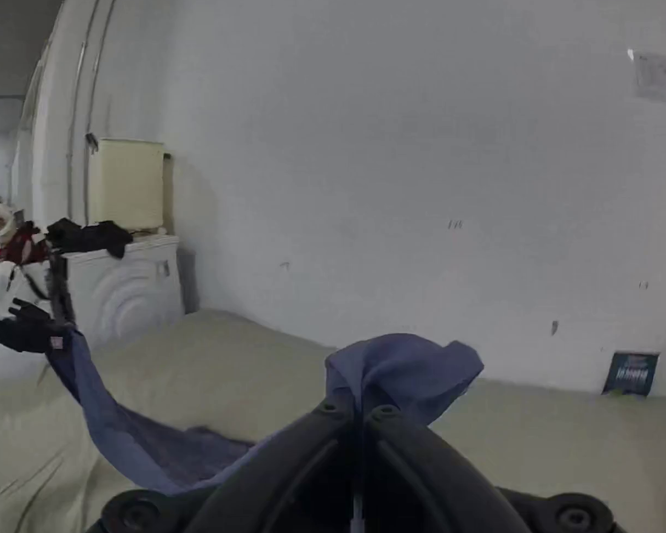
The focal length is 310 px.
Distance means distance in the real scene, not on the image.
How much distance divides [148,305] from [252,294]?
1.670 feet

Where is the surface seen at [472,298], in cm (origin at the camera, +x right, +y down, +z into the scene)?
(41.7, 9.8, 87.1)

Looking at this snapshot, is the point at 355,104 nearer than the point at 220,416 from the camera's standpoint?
No

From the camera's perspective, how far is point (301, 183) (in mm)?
1123

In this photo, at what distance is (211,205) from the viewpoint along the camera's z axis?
140.9cm

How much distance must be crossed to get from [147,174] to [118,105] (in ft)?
2.897

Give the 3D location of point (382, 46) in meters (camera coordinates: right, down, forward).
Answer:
(0.153, -0.742, 0.870)

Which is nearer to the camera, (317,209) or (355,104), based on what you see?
(355,104)

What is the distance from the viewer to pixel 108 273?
1.097 metres

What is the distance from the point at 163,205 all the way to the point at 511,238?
1679 mm

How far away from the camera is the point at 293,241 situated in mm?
1182

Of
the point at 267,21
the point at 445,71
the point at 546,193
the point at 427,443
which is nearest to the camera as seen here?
the point at 427,443

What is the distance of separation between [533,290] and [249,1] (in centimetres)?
173.2

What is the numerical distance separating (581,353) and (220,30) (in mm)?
2067

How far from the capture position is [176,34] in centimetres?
142.5

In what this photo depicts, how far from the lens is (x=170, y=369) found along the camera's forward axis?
0.878 m

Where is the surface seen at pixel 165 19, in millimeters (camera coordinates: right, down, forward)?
(-1189, -1641, 1478)

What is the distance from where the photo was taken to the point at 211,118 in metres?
1.335

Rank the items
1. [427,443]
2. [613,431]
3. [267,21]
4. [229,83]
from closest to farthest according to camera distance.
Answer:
[427,443], [613,431], [267,21], [229,83]

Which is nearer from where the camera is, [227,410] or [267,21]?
[227,410]

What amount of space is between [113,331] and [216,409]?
0.774 meters

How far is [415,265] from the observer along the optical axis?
95.0cm

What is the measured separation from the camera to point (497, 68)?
2.312 ft
